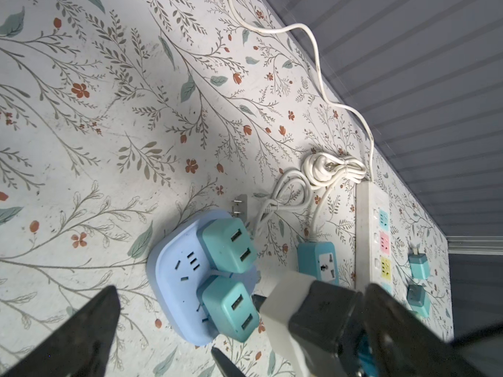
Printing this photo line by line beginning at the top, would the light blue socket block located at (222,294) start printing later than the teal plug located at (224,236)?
Yes
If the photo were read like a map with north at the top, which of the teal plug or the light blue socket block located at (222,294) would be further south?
The light blue socket block
